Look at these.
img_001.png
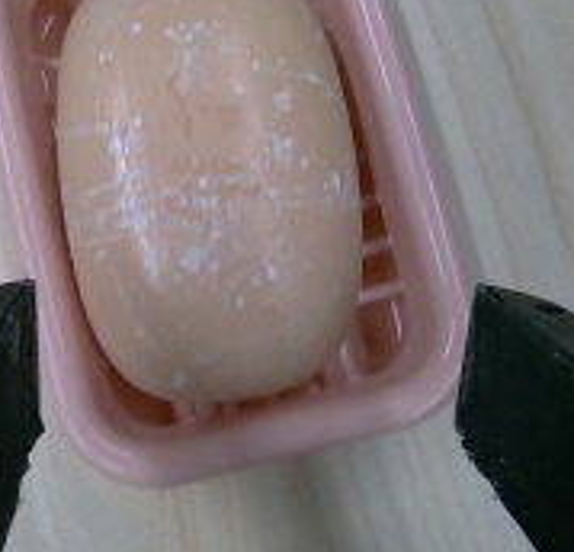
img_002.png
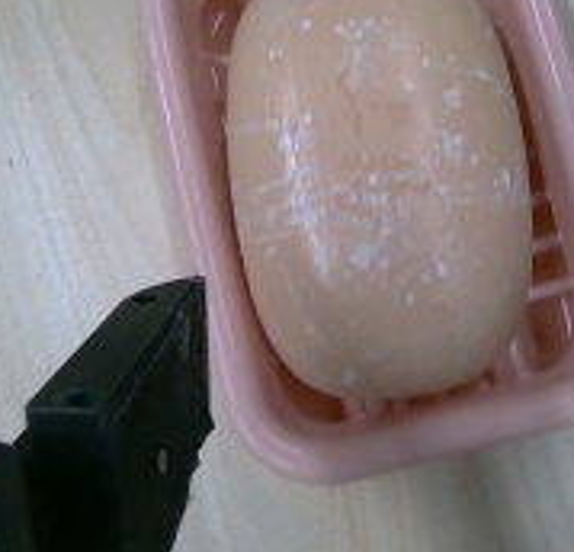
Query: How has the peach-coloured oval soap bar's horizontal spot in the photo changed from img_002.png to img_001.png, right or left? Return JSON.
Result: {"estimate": "left"}
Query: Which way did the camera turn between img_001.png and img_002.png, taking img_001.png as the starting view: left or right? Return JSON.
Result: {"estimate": "left"}
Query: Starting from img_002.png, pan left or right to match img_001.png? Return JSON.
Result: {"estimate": "right"}
